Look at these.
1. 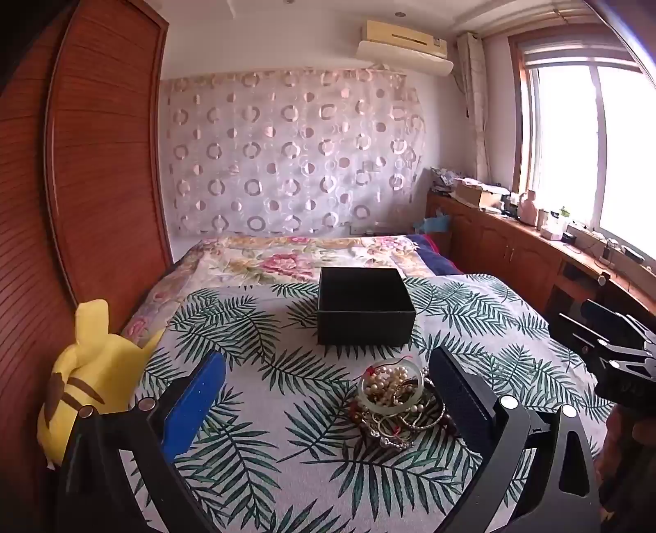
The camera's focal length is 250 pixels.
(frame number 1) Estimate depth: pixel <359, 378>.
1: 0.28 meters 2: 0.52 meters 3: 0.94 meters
1
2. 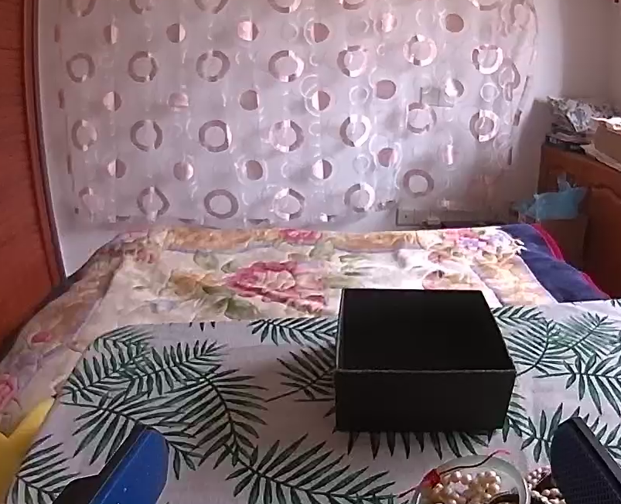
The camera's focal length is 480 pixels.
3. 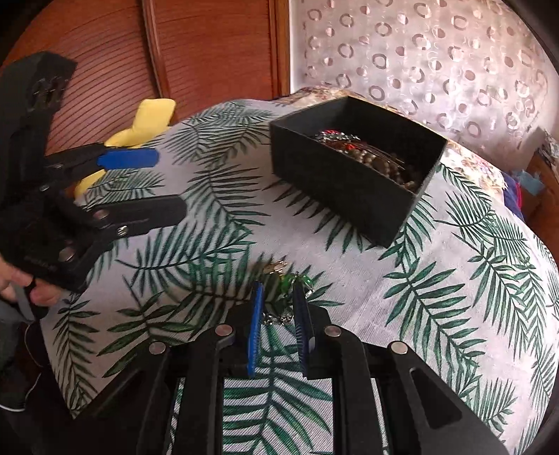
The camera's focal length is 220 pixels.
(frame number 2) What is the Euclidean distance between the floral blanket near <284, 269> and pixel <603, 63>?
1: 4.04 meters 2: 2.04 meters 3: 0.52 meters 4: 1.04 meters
2
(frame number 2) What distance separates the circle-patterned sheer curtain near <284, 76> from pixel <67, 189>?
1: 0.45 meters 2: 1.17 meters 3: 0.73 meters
2
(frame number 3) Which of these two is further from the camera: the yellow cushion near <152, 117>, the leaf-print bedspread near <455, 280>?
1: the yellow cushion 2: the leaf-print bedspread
1
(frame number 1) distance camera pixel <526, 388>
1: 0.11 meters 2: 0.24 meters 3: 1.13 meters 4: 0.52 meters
2
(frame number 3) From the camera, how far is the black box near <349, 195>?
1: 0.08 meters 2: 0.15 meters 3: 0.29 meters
2
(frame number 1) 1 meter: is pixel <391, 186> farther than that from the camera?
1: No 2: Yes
2
